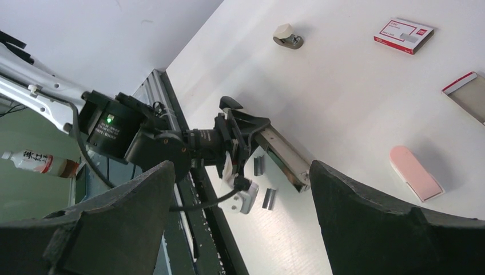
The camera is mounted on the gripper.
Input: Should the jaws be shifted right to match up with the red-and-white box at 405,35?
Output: yep
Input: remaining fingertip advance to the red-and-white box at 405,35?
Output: For the fingertips to be even with the red-and-white box at 405,35, the arm must advance 26.0 centimeters.
